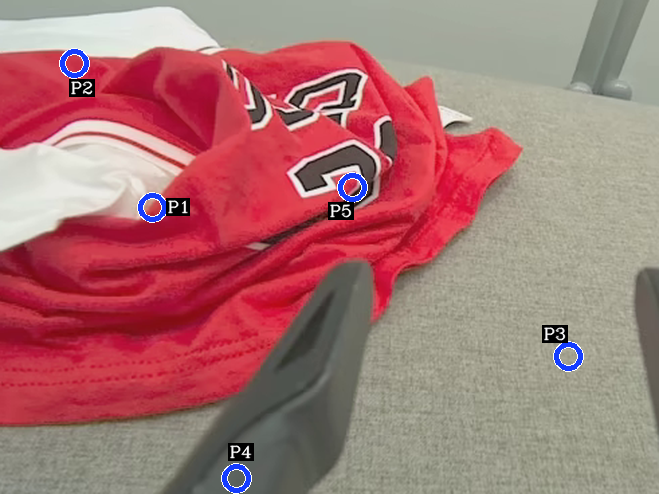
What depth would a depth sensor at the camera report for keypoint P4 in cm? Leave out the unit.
7.2
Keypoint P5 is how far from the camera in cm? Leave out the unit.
25.8
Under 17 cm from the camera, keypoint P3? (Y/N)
N
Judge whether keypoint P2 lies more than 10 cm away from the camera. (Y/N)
Y
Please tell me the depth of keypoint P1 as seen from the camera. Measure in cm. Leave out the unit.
21.8
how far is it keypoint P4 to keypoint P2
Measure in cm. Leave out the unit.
26.8
